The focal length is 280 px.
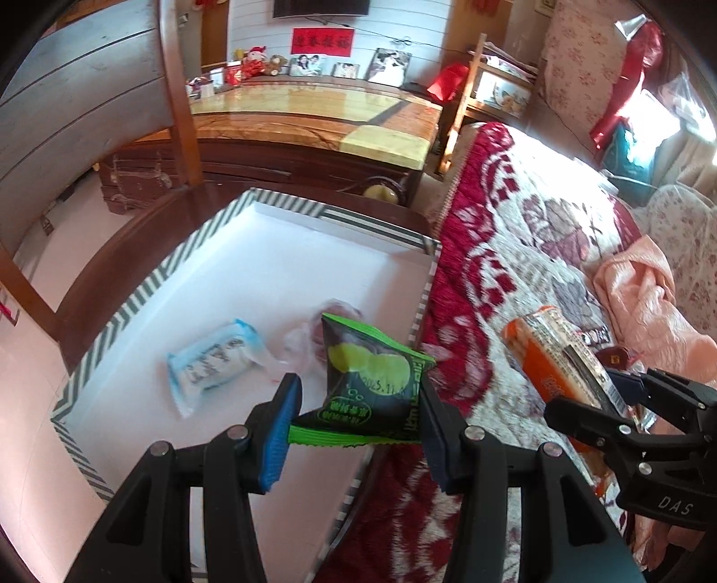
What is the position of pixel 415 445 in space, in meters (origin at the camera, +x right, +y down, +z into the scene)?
(0.047, 0.105, 0.191)

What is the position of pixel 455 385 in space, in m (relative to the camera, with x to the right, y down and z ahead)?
(0.085, 0.065, 0.216)

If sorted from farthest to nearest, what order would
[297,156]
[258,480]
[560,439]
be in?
[297,156] → [560,439] → [258,480]

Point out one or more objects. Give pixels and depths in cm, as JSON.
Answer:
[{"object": "striped box", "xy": [147, 291], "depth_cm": 19.3}, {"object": "dark wooden chair seat", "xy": [134, 232], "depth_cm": 27.8}, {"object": "pale blue wrapped snack", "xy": [214, 361], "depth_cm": 16.5}]

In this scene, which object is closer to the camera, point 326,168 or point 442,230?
point 442,230

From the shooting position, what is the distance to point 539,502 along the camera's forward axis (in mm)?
48

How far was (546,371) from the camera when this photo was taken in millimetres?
119

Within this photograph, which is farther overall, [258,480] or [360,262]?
[360,262]

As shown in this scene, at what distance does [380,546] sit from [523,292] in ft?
1.01

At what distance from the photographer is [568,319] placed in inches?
11.17

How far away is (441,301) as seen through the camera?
0.28 m

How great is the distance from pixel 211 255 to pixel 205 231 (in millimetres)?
27

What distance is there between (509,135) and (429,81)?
4.452ft

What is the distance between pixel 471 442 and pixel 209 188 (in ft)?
1.45

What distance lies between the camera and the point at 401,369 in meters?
0.11

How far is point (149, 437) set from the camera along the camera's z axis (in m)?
0.15

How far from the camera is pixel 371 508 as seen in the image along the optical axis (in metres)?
0.16

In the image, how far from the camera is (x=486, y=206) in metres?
0.41
